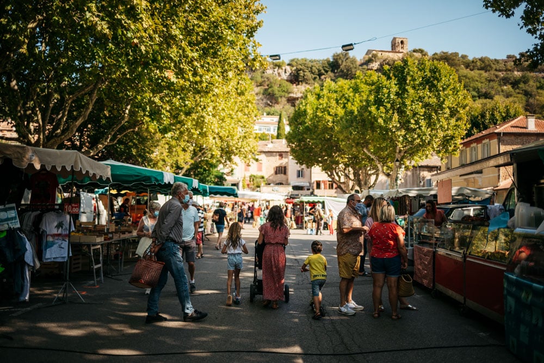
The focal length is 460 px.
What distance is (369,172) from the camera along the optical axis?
51.2 m

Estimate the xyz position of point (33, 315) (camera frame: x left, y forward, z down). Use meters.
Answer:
(3.45, 6.60, 1.94)

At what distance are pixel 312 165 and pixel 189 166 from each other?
18.0m

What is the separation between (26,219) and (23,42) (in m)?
5.02

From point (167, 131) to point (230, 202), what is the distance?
35652 mm

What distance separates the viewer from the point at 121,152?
77.2 feet

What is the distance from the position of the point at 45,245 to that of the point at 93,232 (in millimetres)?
2544

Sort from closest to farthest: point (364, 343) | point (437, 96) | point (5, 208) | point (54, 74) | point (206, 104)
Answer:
point (364, 343) → point (5, 208) → point (54, 74) → point (206, 104) → point (437, 96)

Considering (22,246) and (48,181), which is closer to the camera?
(22,246)

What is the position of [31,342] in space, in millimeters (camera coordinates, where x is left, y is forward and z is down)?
(2795, 5312, 1868)

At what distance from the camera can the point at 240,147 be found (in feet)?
109

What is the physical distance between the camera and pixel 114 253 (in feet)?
42.6

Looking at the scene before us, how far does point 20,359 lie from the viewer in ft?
15.4

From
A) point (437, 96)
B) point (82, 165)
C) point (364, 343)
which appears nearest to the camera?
point (364, 343)

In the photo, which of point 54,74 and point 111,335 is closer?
point 111,335

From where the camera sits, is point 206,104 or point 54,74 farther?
point 206,104

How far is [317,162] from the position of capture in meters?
48.2

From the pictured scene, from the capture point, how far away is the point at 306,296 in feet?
27.6

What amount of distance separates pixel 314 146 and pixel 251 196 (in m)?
19.1

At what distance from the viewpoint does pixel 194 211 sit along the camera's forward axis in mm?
8781

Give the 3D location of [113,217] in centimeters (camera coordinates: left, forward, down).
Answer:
(643, 1856, 148)

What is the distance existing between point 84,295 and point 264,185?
65188mm

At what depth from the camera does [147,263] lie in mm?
6188
